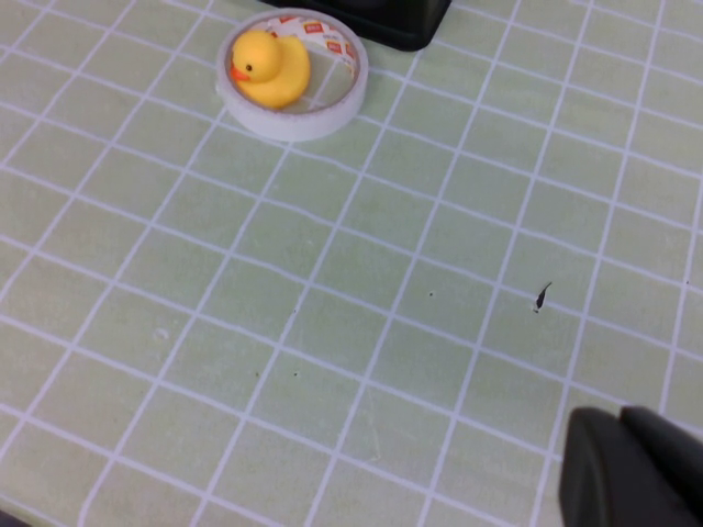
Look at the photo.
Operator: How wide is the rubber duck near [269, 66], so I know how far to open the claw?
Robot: Roughly 50 millimetres.
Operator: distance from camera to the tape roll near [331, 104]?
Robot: Roughly 400 millimetres.
